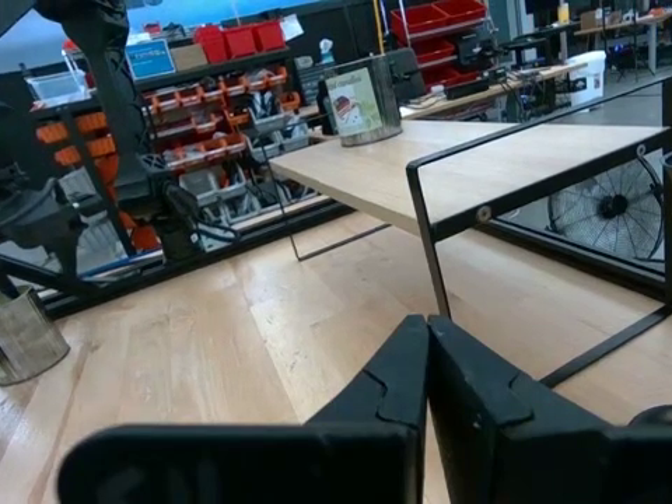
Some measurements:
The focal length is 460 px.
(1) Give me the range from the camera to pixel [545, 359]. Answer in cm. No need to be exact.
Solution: Close to 33 cm.
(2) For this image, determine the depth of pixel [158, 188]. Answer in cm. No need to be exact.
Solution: About 68 cm.
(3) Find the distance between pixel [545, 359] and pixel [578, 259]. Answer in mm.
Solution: I get 151 mm.
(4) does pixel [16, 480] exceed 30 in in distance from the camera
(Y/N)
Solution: N
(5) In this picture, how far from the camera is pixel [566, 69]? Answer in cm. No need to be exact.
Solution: Roughly 276 cm.
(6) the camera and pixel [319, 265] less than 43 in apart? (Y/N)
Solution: Y
